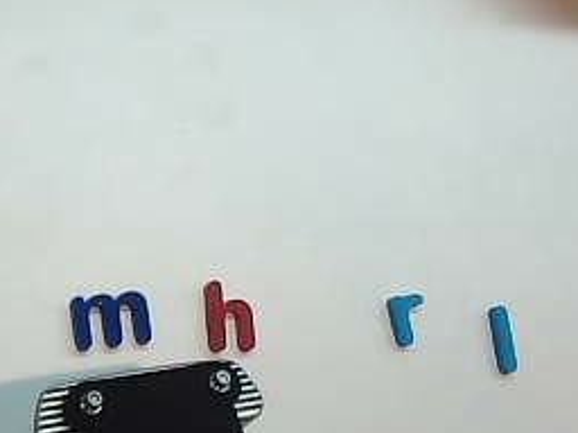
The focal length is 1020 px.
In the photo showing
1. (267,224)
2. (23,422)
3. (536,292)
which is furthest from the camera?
(536,292)

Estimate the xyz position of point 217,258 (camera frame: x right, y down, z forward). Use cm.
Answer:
(-3.2, 1.9, 46.8)

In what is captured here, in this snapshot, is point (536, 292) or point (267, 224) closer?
point (267, 224)

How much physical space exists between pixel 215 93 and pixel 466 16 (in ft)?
0.508

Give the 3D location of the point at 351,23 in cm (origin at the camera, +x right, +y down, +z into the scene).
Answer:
(3.2, -10.0, 53.7)

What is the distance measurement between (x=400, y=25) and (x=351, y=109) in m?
0.061

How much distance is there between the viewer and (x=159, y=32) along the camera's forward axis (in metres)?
0.493

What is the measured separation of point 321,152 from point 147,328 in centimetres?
12.8

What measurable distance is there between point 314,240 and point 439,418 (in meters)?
0.099

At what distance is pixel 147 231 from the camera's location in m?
0.460

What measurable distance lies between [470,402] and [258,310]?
0.359 feet

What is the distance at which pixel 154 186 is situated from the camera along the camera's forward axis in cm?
46.8

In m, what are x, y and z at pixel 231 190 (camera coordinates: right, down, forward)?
(-0.027, -0.012, 0.482)

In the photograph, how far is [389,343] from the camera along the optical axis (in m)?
0.488

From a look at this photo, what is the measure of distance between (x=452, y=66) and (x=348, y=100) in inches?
2.60

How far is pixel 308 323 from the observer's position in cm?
47.5

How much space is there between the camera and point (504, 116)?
55.4cm

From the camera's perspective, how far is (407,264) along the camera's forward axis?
1.654ft

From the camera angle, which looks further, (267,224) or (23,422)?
(267,224)

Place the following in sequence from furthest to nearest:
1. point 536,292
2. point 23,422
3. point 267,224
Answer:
point 536,292
point 267,224
point 23,422

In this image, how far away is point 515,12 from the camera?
0.579 m

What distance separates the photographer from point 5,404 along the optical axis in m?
0.413
